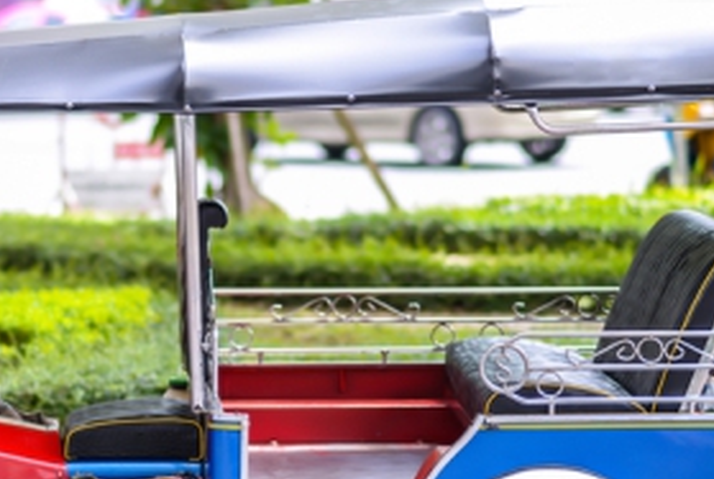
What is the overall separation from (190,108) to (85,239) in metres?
10.6

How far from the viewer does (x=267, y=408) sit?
7.83 m

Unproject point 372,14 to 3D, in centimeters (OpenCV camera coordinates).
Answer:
(4, -62, 687)

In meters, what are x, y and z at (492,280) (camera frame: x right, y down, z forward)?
(0.83, 0.25, 15.28)

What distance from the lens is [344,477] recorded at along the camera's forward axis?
7.26m

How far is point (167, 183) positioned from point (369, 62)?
66.0 feet

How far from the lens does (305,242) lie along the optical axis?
55.0ft

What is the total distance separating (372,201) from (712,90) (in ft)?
64.2

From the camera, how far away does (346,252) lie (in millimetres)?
16113

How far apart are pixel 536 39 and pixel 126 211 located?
16.9 m

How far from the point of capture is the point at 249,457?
761cm

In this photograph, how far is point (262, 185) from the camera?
2794cm

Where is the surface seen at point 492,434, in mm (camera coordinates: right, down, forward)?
(370, 531, 6756)

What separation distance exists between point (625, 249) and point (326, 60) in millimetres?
10185

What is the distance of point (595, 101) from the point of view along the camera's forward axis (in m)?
6.75

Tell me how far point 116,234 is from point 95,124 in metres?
13.0

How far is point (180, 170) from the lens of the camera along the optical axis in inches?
264

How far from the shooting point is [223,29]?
6.76 meters
